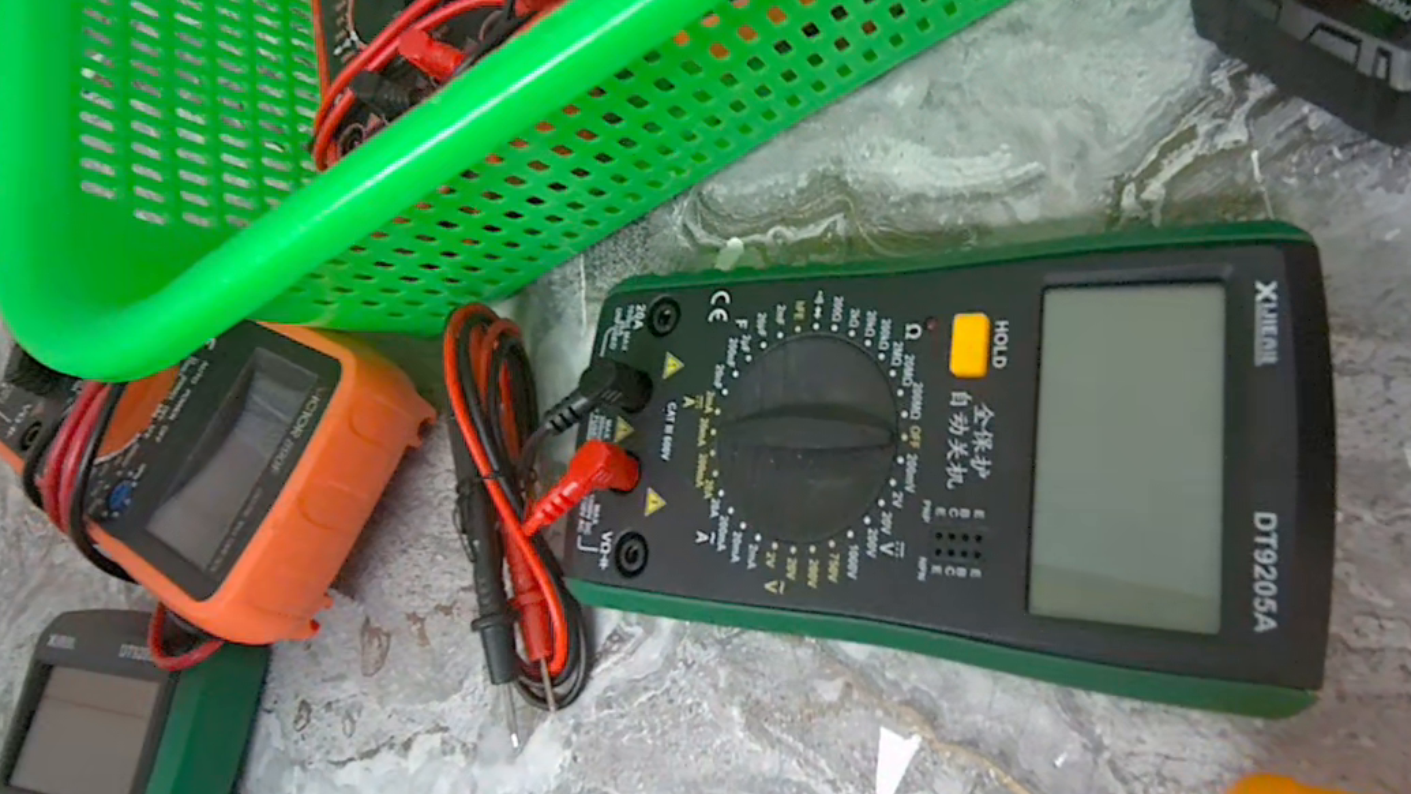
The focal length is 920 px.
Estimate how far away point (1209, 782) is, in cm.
18.4
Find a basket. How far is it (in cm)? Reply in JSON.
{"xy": [164, 224], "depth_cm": 26.1}
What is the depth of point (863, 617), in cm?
19.4
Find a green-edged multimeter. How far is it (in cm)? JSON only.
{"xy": [1001, 463], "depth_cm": 18.9}
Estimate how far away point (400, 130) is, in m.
0.18
